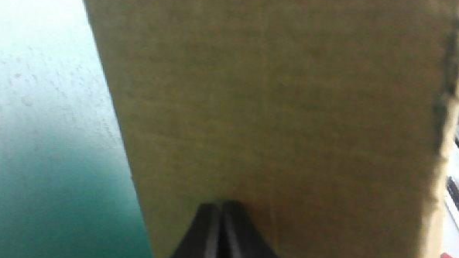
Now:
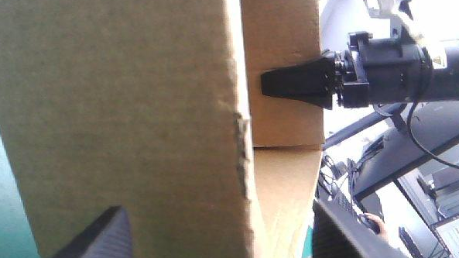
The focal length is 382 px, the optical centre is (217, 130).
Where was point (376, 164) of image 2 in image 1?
hidden
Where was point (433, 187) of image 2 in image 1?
out of view
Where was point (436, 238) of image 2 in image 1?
out of view
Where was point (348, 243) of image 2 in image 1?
on the gripper
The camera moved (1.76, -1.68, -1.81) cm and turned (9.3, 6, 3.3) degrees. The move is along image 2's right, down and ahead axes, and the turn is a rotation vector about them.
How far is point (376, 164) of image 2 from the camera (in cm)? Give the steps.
In image 1: hidden, so can't triangulate
Depth by eye ≈ 127.2 cm
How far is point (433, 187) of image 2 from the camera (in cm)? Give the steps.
In image 1: out of view, so can't triangulate
Depth by eye ≈ 286.6 cm
